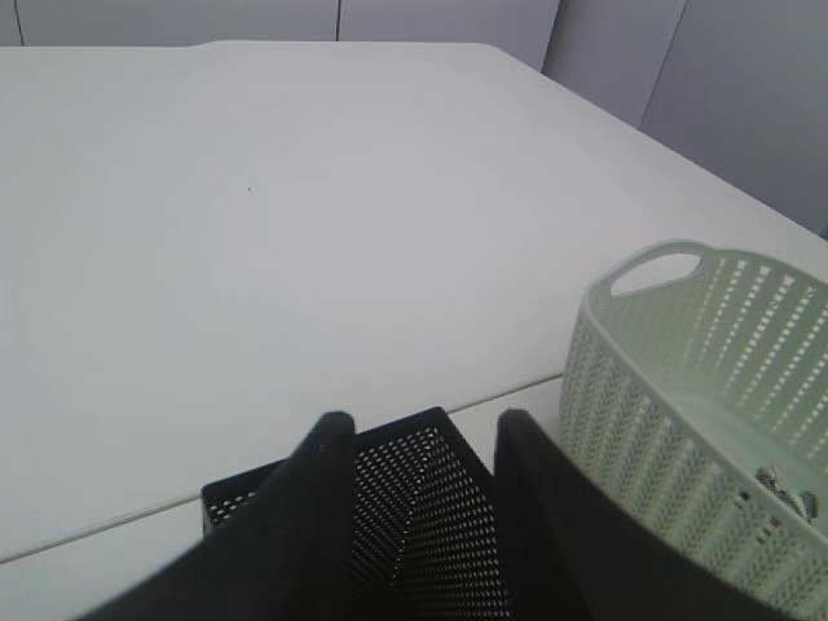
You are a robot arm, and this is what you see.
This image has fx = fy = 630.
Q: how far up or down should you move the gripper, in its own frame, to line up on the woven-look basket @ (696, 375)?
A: Down 10.8 centimeters
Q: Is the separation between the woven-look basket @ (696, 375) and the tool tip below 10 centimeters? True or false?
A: False
